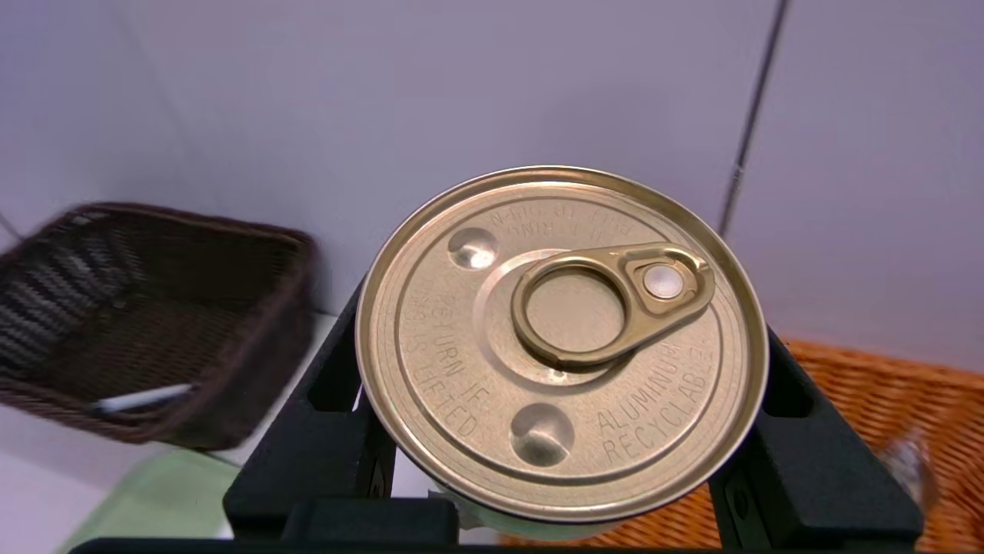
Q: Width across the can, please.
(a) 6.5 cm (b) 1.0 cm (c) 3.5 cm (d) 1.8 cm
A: (a)
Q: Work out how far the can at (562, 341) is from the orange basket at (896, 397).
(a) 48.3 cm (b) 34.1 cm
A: (b)
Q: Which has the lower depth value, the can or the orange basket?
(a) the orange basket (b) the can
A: (b)
